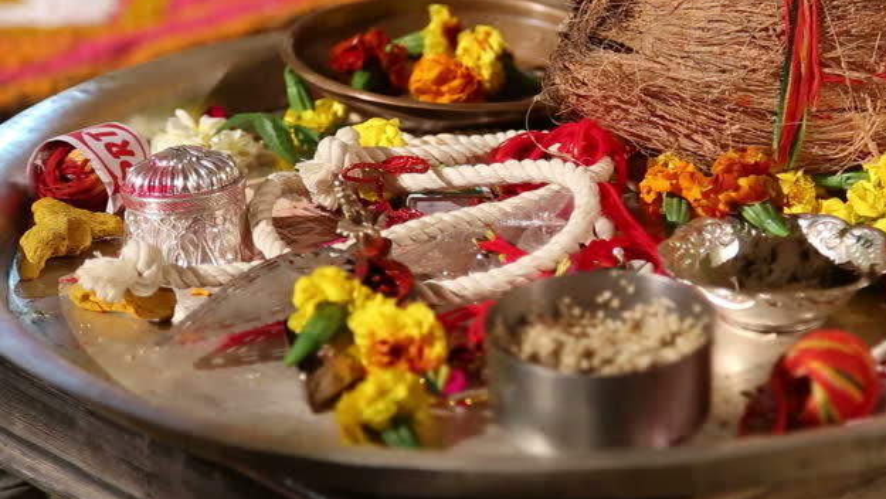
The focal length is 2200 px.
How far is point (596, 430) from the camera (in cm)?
67.3
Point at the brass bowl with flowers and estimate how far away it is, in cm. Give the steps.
Location: (407, 20)
Endpoints: (279, 51), (549, 54)
Size in pixels = sqrt((549 - 279)**2 + (54 - 51)**2) = 270 px
Real size ~ 12.0 cm
Depth = focal length * real size / size in pixels = 2200 * 12.0 / 270 = 97.8 cm
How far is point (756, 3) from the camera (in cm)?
83.3
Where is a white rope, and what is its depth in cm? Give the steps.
Location: (425, 228)
Endpoints: (81, 267), (596, 199)
Size in pixels = sqrt((596 - 81)**2 + (267 - 199)**2) = 519 px
Real size ~ 18.8 cm
Depth = focal length * real size / size in pixels = 2200 * 18.8 / 519 = 79.7 cm
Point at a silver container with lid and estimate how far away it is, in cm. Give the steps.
Location: (189, 206)
Endpoints: (129, 172), (248, 241)
Size in pixels = sqrt((248 - 129)**2 + (241 - 172)**2) = 138 px
Real size ~ 5.0 cm
Depth = focal length * real size / size in pixels = 2200 * 5.0 / 138 = 79.7 cm
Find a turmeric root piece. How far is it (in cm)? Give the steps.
Location: (128, 304)
Endpoints: (68, 296), (175, 306)
Size in pixels = sqrt((175 - 68)**2 + (306 - 296)**2) = 107 px
Real size ~ 3.8 cm
Depth = focal length * real size / size in pixels = 2200 * 3.8 / 107 = 78.1 cm
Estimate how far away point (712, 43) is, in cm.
83.9
